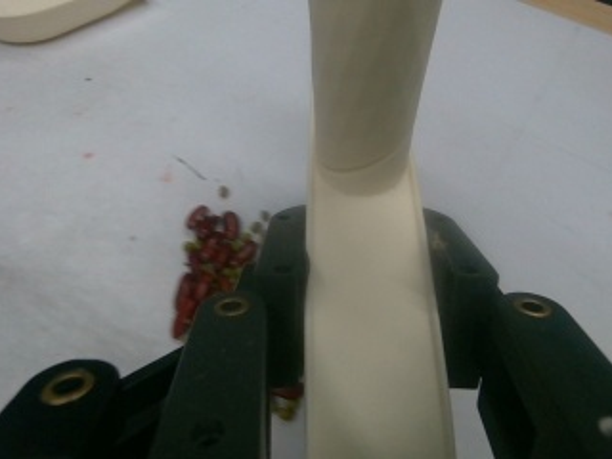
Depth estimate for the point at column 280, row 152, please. Approx. 22 cm
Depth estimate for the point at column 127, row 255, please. Approx. 18 cm
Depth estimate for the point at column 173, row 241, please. Approx. 19 cm
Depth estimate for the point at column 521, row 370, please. Approx. 6 cm
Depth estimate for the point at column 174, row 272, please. Approx. 18 cm
